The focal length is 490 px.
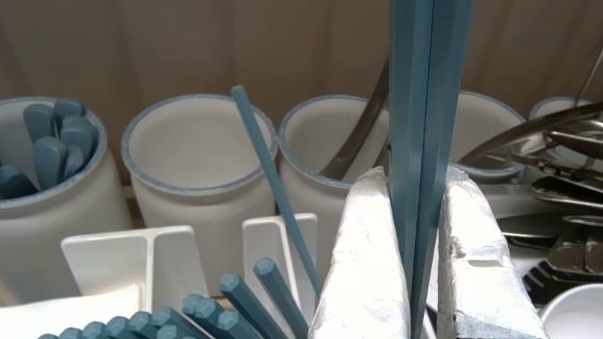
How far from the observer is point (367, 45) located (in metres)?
0.38

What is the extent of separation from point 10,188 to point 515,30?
0.38 meters

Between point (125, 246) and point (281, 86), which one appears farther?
point (281, 86)

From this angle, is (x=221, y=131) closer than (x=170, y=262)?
No

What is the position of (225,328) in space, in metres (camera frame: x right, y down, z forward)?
(-0.023, 0.049, 0.151)

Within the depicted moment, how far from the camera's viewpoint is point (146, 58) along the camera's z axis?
0.36 metres

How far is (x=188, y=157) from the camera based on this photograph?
416mm

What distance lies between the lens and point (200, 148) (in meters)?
0.42

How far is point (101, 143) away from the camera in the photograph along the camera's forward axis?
34.2 centimetres

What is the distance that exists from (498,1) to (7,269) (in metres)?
0.40

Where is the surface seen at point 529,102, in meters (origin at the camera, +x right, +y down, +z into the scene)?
(0.223, -0.066, 0.454)

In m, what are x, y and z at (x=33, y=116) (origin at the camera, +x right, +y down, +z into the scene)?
(-0.171, -0.033, 0.342)

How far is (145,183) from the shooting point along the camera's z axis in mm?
331

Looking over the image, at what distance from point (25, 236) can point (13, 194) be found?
2.6 cm

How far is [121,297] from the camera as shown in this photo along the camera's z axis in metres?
0.29

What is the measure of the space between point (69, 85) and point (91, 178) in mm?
75

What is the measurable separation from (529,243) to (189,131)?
272 millimetres

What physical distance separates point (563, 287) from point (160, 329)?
0.23 metres

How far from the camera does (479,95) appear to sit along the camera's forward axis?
1.417 feet

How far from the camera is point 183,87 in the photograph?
38.0cm
